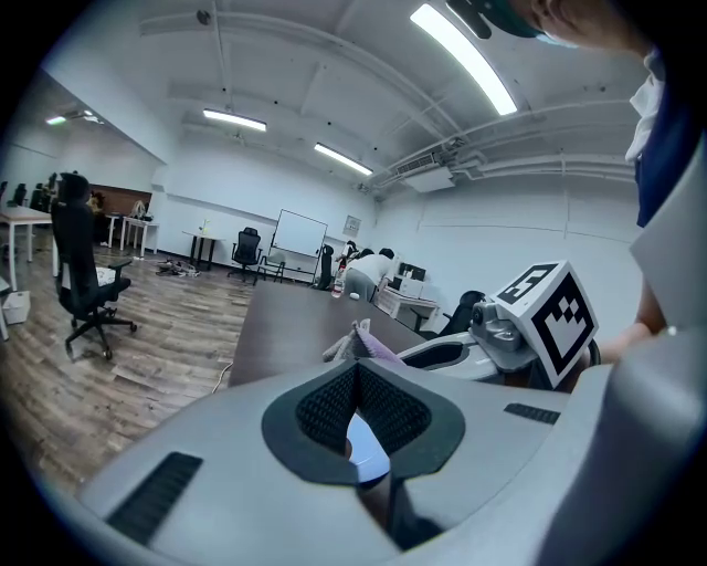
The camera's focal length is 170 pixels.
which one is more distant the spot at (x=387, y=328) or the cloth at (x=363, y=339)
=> the spot at (x=387, y=328)
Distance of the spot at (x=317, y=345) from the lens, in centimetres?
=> about 51 cm
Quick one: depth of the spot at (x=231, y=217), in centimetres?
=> about 359 cm
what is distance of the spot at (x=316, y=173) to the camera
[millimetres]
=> about 4230 mm
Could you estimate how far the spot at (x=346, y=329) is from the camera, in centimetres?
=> about 70 cm
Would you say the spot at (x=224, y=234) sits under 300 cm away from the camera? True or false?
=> false
